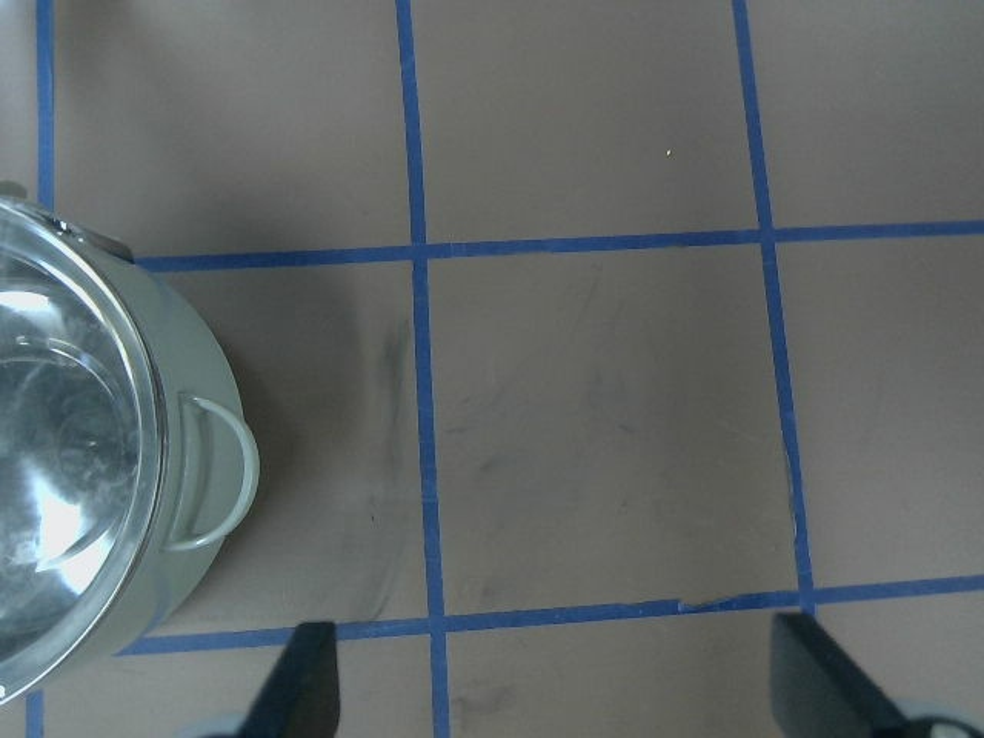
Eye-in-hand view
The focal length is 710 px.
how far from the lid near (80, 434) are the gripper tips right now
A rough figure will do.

34 centimeters.

